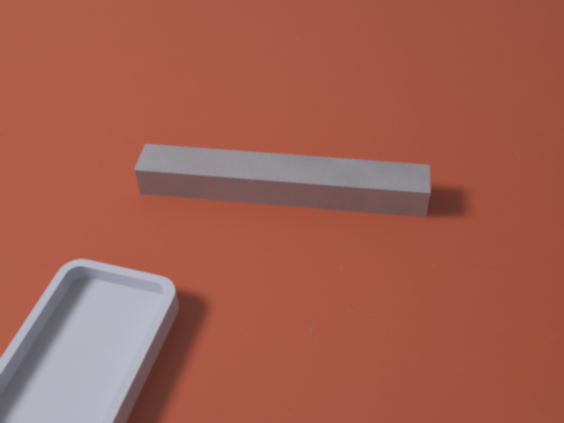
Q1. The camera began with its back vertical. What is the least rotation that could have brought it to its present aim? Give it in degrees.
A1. 46

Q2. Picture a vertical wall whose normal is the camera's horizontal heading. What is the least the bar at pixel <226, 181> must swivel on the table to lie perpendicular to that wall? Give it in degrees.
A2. 81

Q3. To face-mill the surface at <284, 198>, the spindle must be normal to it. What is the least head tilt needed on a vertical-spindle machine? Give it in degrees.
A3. 90

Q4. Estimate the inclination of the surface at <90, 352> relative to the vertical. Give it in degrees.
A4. 90

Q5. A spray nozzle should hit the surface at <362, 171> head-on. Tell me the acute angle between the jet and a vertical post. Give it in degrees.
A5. 0

